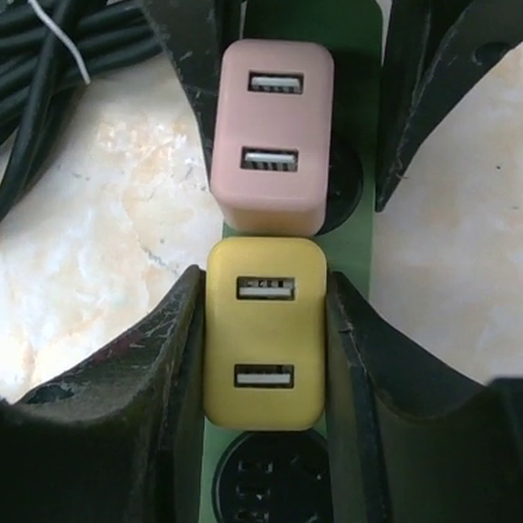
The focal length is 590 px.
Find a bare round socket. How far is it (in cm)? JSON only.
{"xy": [270, 469], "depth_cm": 14.9}
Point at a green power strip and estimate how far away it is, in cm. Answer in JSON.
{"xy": [354, 90], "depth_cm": 18.2}
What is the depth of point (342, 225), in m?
0.177
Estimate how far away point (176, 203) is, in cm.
22.0
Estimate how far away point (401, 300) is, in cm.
22.1
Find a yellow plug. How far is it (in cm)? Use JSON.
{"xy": [262, 340], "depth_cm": 12.1}
